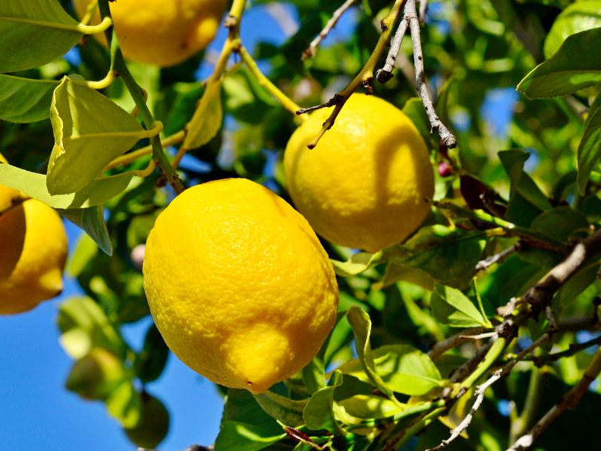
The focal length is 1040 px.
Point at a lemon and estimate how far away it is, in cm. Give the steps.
Location: (239, 283)
Opposite edges: (190, 188), (287, 376)
Size in the image = sqrt((287 - 190)^2 + (376 - 188)^2) = 212 px
Actual size: about 7.7 cm
Depth = focal length * actual size / size in the image = 1040 * 7.7 / 212 = 37.8 cm
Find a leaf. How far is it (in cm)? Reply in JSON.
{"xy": [39, 183], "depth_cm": 38.4}
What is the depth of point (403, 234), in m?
0.460
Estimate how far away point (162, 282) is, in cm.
38.4
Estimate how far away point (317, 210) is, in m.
0.450
